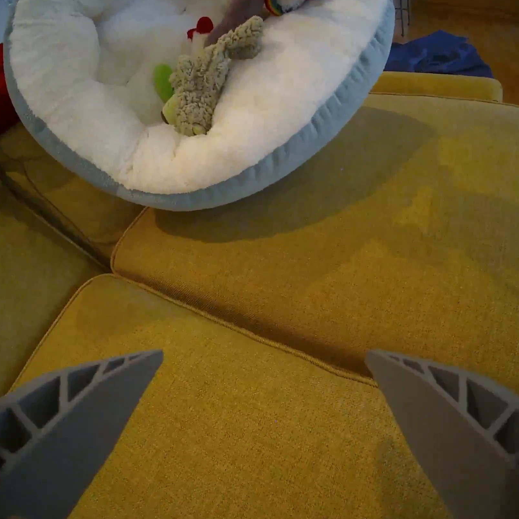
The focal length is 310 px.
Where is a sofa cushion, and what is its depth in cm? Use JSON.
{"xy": [438, 236], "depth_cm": 34.6}
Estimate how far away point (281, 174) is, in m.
0.351
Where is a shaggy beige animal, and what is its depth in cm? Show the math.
Location: (198, 80)
Endpoints: (174, 125), (236, 28)
Apparent span = sqrt((236 - 174)^2 + (125 - 28)^2) = 115 px
True span ≈ 12.0 cm
Distance = focal length * true span / apparent span = 310 * 12.0 / 115 = 32.3 cm
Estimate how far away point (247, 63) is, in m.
0.326
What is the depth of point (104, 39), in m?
0.399
